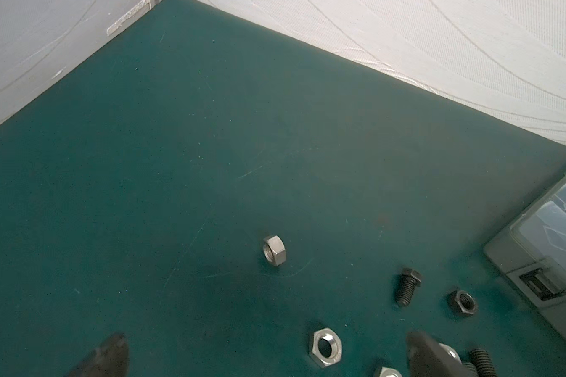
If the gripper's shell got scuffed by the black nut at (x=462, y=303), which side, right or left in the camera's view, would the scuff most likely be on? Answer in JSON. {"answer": "right"}
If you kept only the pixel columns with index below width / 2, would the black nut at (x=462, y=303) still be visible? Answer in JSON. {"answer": "no"}
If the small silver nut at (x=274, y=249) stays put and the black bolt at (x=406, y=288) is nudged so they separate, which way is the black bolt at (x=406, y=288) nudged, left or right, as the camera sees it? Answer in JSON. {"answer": "right"}
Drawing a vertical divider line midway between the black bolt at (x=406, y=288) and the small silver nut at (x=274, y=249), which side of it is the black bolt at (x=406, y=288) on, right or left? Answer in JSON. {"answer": "right"}
